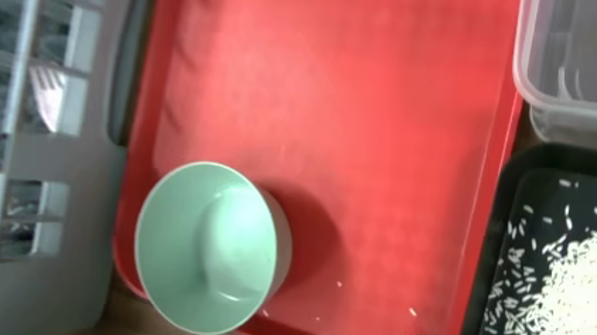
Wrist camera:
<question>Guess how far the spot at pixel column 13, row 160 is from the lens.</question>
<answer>342 millimetres</answer>
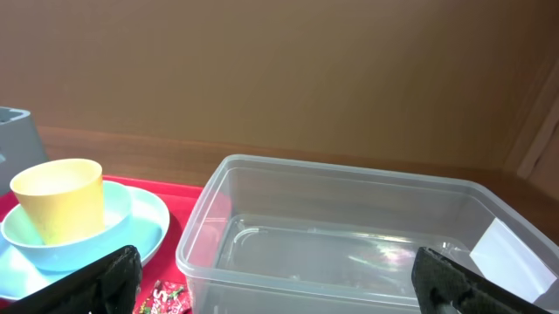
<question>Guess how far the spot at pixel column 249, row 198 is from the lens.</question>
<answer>363 millimetres</answer>
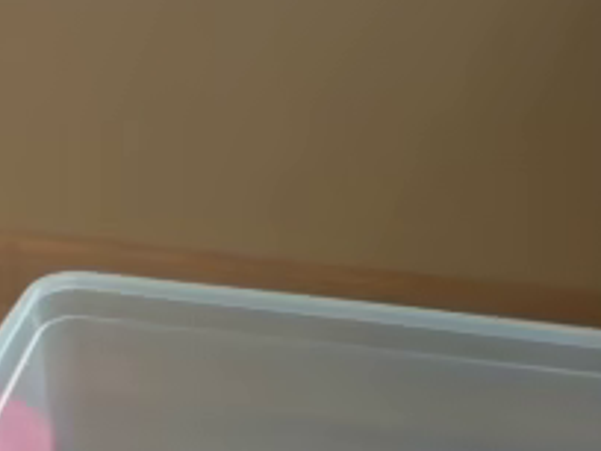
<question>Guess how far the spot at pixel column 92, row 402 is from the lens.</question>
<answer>351 millimetres</answer>
